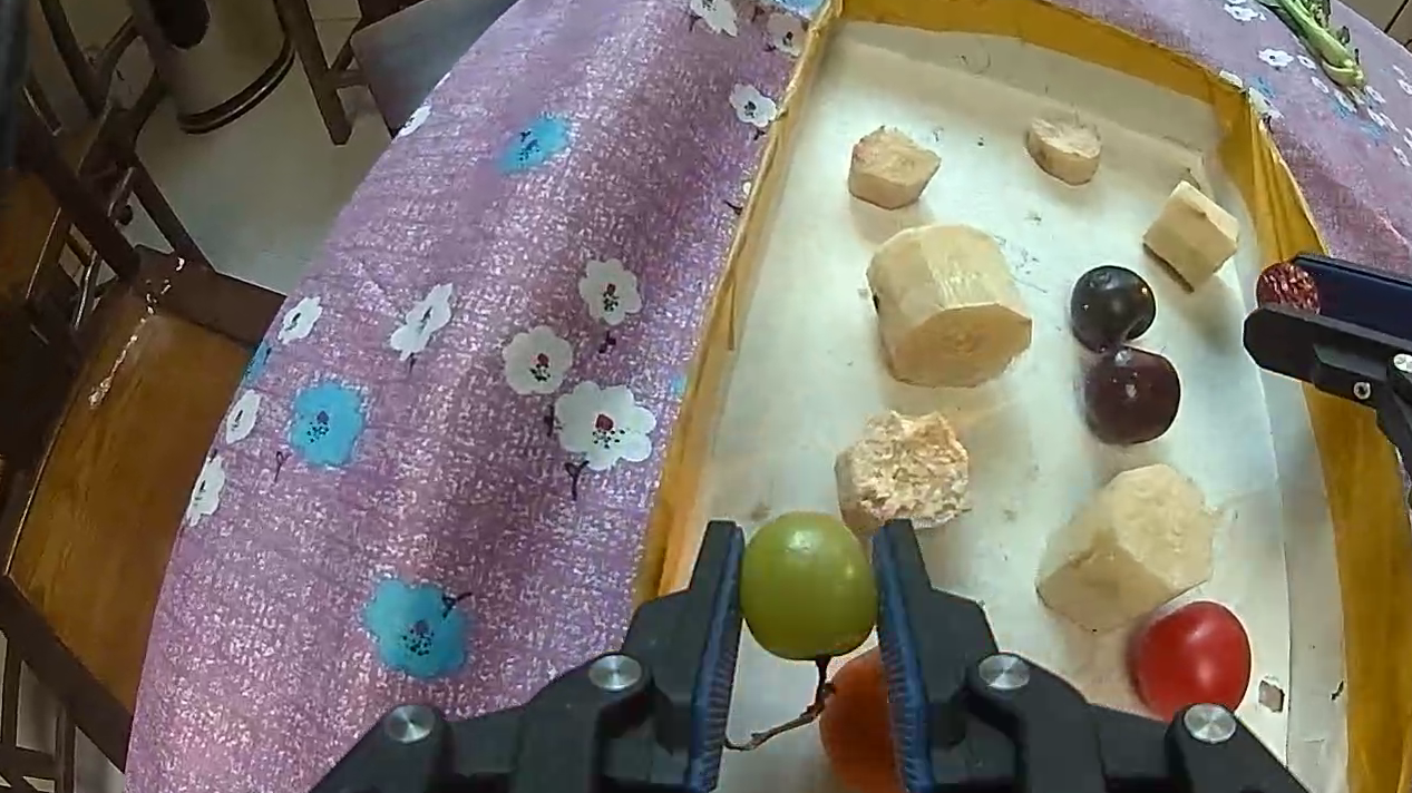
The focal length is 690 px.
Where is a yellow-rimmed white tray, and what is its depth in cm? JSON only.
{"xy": [1363, 490], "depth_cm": 15.0}
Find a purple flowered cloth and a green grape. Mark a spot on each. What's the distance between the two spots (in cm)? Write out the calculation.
Purple flowered cloth: at (460, 354), depth: about 14.4 cm
Green grape: at (808, 585), depth: about 10.3 cm
Offset in the image plane: about 8.8 cm
Depth offset = 14.4 - 10.3 = 4.1 cm
Straight-line distance = sqrt(offset in the image plane^2 + depth offset^2) = sqrt(8.8^2 + 4.1^2) = 9.7 cm
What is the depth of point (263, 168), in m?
1.097
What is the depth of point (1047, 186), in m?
0.237
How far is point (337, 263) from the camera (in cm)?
17.6
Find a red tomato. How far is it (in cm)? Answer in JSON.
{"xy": [1193, 657], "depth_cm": 13.0}
